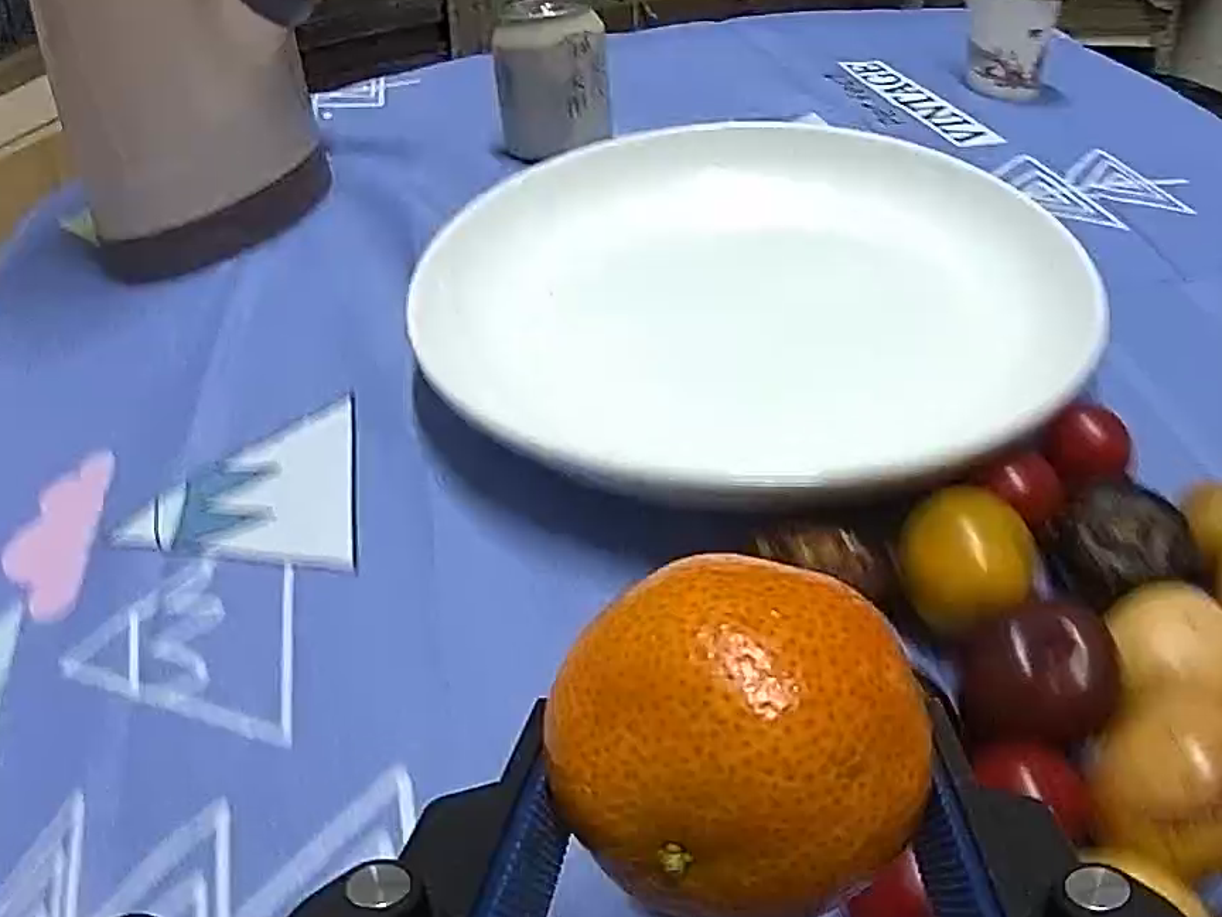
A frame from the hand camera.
For someone standing behind the camera and facing the same way, is the paper cup at (1007, 13) to their left or right of the tan-orange fruit at (740, 740)?
Answer:
right
If the gripper traveled in a straight line from the camera to each object, which trip would be longer, the paper cup at (1007, 13) or the tan-orange fruit at (740, 740)?
Answer:
the paper cup
Hauling the paper cup at (1007, 13) over to the tan-orange fruit at (740, 740), which side of the paper cup at (1007, 13) is the trailing side, right or left?
Answer:
right
Cropping away the upper part of the picture bit by bit, which of the tan-orange fruit at (740, 740) or the paper cup at (1007, 13) is the last to remain?
Answer:
the tan-orange fruit
Adding atmospheric haze in post, where far objects fade toward gray, which of the paper cup at (1007, 13) or the tan-orange fruit at (740, 740) would fade more toward gray?
Answer:
the paper cup
